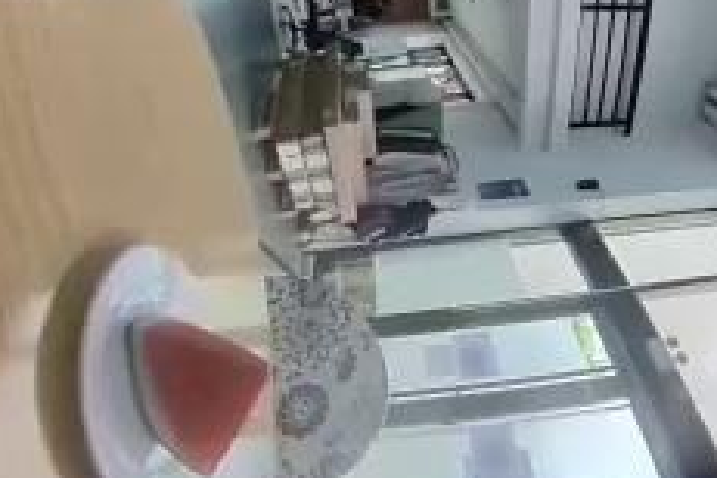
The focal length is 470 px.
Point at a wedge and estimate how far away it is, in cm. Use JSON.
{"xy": [206, 392], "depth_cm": 21.8}
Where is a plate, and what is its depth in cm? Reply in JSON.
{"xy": [97, 417], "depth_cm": 17.8}
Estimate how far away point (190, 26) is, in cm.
32.8
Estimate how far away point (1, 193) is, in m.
0.139
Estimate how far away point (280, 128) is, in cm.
285.3
